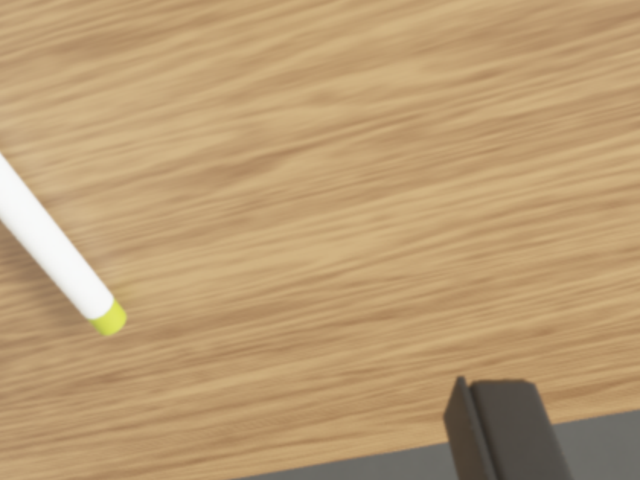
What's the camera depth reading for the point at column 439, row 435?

11.1 inches

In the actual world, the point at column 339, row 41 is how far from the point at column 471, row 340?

5.3 inches

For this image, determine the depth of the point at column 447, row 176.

6.8 inches

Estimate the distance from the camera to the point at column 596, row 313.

8.9 inches

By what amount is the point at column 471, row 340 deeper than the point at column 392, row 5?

3.8 inches

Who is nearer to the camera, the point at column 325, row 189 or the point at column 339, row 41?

the point at column 339, row 41

